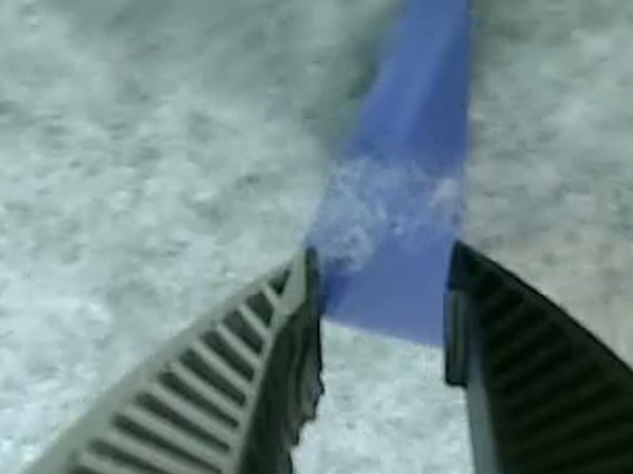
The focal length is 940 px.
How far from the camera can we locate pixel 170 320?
161mm

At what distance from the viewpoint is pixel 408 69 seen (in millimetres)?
127

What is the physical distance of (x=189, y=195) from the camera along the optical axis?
14.6 cm

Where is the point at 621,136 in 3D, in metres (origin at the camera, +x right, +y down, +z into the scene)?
(0.049, -0.016, 0.147)

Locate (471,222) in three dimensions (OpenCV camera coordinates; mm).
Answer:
(26, -2, 155)

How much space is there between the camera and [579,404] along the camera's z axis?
9.9 cm

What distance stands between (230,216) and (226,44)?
29mm

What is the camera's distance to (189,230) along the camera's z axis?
0.15 m

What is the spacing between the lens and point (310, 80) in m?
0.14

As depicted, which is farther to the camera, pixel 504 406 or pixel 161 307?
pixel 161 307

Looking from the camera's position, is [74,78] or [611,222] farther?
[611,222]

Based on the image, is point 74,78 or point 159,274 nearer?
point 74,78

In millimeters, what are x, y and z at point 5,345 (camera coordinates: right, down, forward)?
(-49, 17, 160)

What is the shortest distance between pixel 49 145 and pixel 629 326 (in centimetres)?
10.6

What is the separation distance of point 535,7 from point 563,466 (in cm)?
6.9

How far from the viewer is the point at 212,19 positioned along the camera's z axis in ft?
0.43

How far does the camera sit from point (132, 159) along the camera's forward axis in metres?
0.14

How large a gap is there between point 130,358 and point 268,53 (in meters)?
0.06

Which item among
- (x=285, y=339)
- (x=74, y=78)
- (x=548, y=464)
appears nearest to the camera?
(x=548, y=464)

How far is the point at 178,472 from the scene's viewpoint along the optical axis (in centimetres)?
9.3

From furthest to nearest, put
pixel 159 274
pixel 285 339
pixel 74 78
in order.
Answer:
pixel 159 274, pixel 74 78, pixel 285 339

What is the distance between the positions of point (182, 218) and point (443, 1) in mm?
53

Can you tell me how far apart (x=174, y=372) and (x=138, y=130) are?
0.151 feet
